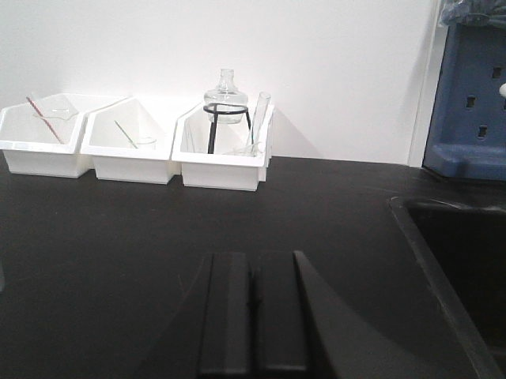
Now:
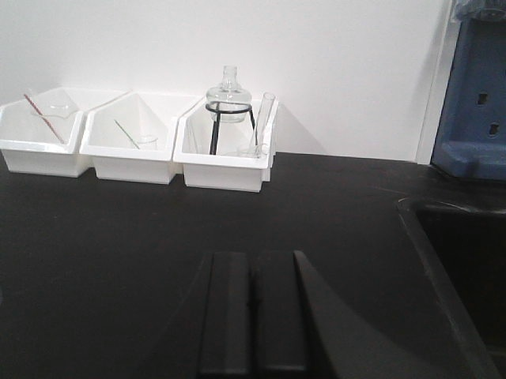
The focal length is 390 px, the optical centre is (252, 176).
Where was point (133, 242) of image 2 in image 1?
[132, 235]
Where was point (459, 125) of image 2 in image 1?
[449, 127]
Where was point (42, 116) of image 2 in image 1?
[43, 118]
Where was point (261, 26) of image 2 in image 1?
[256, 33]
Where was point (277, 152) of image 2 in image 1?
[272, 156]
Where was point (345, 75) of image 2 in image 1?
[338, 80]
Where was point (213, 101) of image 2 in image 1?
[210, 103]
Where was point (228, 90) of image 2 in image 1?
[226, 92]
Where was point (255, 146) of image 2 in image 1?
[251, 145]
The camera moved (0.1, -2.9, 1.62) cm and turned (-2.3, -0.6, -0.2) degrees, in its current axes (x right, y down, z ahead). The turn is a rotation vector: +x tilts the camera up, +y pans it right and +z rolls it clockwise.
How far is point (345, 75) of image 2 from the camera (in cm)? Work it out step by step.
Same point in image 1: (338, 80)
Lens distortion: small
Without the rotation = (338, 80) rotated by (2.3, 0.6, 0.2) degrees = (344, 63)
Parallax in y = 63 - 75 = -12 px
Pixels from centre = 63 - 176 = -113 px
Depth = (focal length * move down - pixels from centre * move ahead) / parallax = (390 * (-2.9) - (-113) * 1.62) / (-12) = (-1131 - (-183.06)) / (-12) = -947.94 / (-12) = 79.0 cm
